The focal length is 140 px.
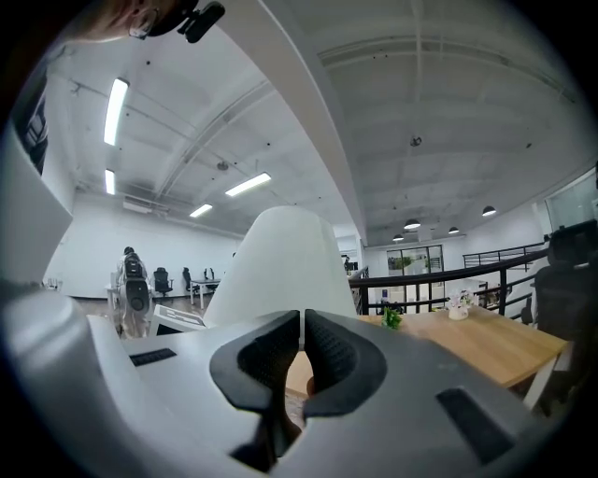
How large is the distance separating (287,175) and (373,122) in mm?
2676

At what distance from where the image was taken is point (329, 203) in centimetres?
602.3

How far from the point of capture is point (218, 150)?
2807 millimetres

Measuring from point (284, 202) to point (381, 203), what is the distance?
4.10 m

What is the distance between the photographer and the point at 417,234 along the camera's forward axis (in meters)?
6.27

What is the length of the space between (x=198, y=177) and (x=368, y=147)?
4.93m

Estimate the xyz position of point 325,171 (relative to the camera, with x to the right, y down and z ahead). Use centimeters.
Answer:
(68.6, -205.5, 392.3)

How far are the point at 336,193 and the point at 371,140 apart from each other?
102.46 inches

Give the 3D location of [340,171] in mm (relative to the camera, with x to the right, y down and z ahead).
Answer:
(464, -846, 1597)

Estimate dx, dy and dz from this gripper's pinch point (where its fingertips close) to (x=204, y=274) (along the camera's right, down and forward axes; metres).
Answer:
(-4.387, 1.440, 5.426)

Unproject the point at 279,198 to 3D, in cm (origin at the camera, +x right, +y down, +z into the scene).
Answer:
(-89.3, -167.8, 545.1)

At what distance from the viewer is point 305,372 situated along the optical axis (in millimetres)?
432

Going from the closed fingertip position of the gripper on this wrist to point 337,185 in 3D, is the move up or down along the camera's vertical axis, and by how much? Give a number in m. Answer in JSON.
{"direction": "up", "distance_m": 0.834}

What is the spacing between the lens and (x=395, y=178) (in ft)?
12.83

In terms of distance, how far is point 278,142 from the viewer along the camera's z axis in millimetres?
2830

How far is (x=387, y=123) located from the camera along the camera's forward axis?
7.075 feet

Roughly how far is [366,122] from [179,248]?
24.220ft

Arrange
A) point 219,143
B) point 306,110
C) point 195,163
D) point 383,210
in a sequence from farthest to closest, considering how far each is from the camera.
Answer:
point 383,210 > point 195,163 > point 219,143 > point 306,110

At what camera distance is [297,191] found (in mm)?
5060

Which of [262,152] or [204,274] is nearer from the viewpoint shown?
[262,152]

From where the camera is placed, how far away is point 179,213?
4706mm

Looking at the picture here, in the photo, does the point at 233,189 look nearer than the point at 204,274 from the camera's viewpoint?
Yes

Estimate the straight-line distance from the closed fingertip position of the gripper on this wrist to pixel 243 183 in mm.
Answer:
3300

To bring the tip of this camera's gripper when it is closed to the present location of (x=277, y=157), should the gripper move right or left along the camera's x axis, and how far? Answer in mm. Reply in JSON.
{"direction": "left", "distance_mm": 642}

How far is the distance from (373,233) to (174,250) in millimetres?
9461

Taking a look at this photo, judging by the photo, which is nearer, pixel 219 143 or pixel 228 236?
pixel 219 143

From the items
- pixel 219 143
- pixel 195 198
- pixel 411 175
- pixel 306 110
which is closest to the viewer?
pixel 306 110
